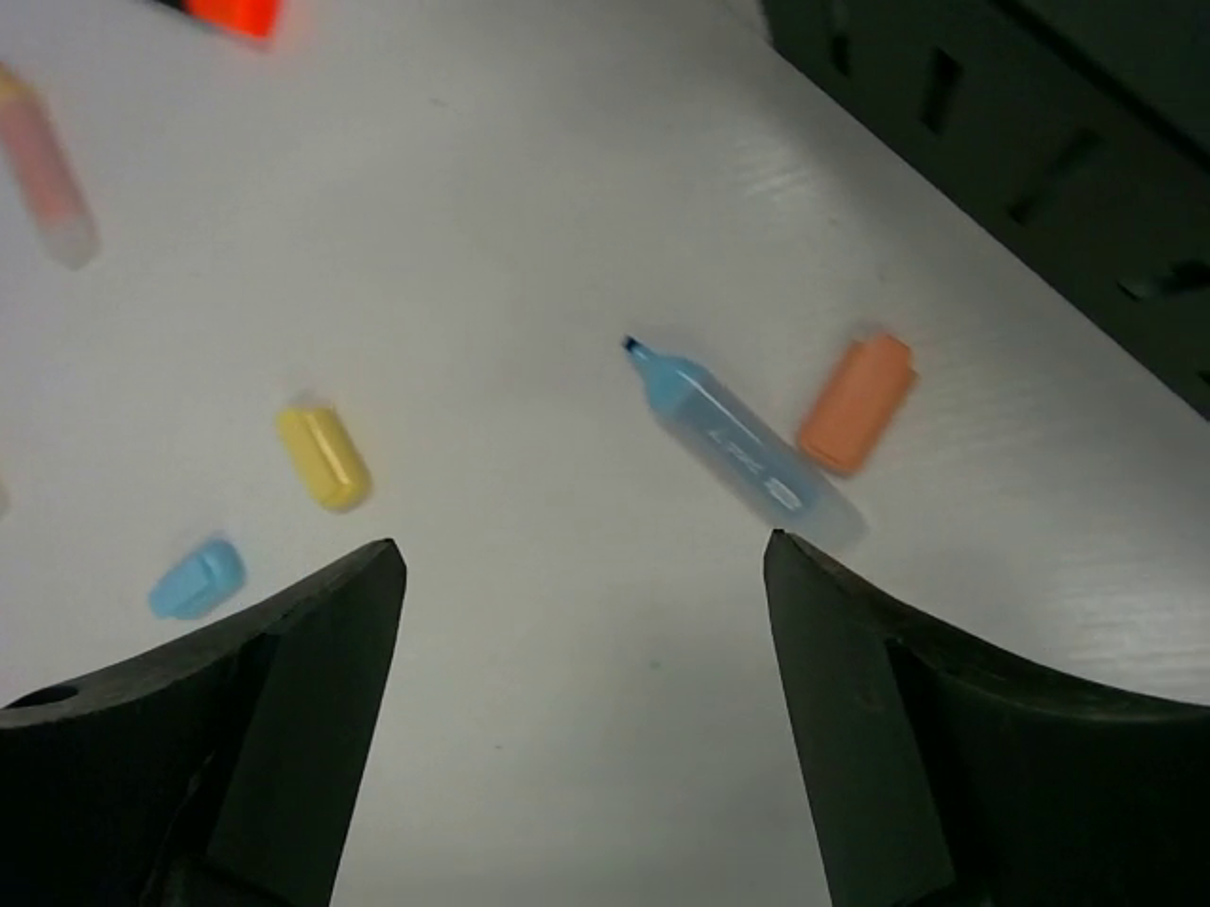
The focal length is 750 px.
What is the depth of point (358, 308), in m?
0.30
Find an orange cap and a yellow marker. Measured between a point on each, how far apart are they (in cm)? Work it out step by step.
Orange cap: pixel (859, 401), depth ≈ 23.3 cm
Yellow marker: pixel (329, 463), depth ≈ 30.0 cm
Gap in the image plane ≈ 19.2 cm
Depth gap = 30.0 - 23.3 = 6.7 cm
Straight-line distance = sqrt(gap in the image plane^2 + depth gap^2) = sqrt(19.2^2 + 6.7^2) = 20.3 cm
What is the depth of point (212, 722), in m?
0.08
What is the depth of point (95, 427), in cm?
36.1
